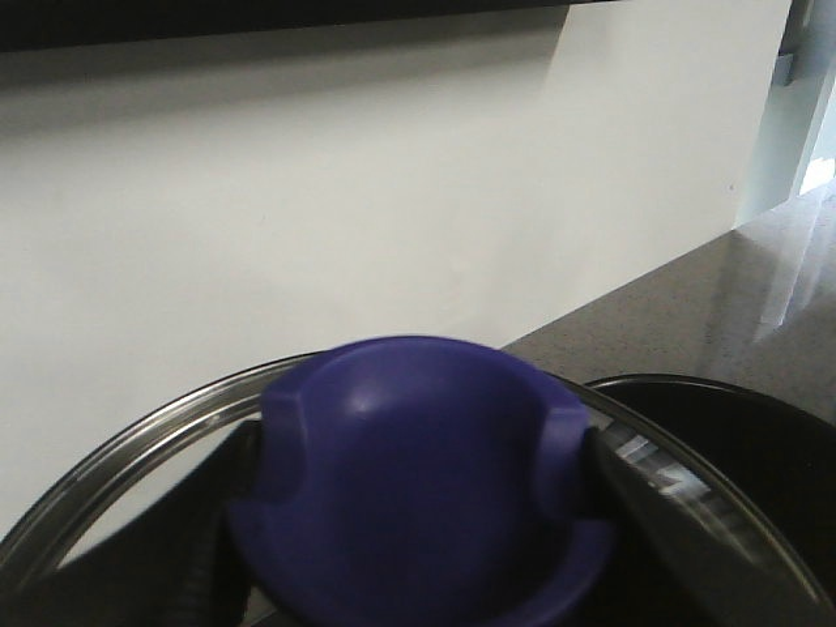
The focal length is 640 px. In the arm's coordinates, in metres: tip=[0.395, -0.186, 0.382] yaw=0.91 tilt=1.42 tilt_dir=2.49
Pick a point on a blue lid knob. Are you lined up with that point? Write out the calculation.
Blue lid knob: at (418, 477)
Where the gripper would land, going straight down: (416, 470)
Gap right in the picture ≈ 0.001 m
Gap up in the picture ≈ -0.007 m
Picture right, in the arm's axes = (cos(yaw), sin(yaw)) = (cos(0.91), sin(0.91)) = (0.614, 0.790)
Picture up, in the arm's axes = (-sin(yaw), cos(yaw)) = (-0.790, 0.614)
Move = gap right × picture right + gap up × picture up = 0.001 × (0.614, 0.790) + (-0.007) × (-0.790, 0.614) = (0.006, -0.004) m
Goal = tip + move = (0.395, -0.186) + (0.006, -0.004) = (0.401, -0.190) m
Distance to move = √(0.006² + (-0.004)²) = 0.007 m
Lined up (within 0.02 m)? 0.007 < 0.02, so yes
